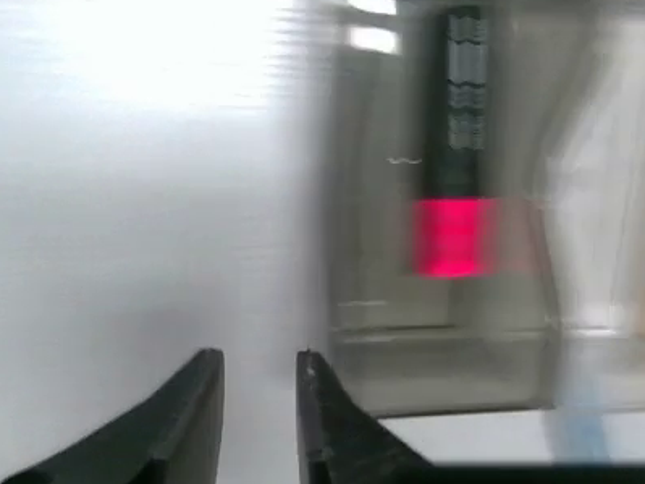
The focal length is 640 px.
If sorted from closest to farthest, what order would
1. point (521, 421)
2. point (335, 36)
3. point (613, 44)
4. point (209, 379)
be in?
point (209, 379) → point (335, 36) → point (613, 44) → point (521, 421)

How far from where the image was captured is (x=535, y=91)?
0.273 meters

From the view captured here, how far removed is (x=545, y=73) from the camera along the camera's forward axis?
27.2 centimetres

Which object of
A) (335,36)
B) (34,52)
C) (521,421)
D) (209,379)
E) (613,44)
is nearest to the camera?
(209,379)

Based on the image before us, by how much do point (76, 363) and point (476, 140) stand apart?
18.6 cm

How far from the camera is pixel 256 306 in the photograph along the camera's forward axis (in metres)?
0.268

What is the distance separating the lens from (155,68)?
24.1 cm

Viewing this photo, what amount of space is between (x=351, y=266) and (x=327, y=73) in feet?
0.258

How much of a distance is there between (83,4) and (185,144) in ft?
0.201

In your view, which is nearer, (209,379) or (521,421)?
(209,379)

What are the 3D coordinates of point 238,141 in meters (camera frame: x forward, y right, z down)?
(0.253, -0.033, -0.039)

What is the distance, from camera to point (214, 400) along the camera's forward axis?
13.8 centimetres

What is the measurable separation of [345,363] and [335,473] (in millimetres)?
208

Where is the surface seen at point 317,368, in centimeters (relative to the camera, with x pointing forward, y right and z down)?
(12.6, -0.1, 2.5)

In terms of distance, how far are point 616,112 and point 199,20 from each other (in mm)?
178

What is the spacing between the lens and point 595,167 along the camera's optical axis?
11.26 inches

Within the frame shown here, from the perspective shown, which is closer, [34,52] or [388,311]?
[34,52]

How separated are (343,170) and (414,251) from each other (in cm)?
4.7

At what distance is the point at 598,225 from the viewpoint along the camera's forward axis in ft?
0.959

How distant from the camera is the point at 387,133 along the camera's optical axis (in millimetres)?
263

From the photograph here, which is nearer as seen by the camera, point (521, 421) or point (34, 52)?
point (34, 52)

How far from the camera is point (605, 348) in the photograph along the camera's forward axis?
0.307 metres

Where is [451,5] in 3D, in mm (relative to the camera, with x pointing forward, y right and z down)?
(256, 50, -91)
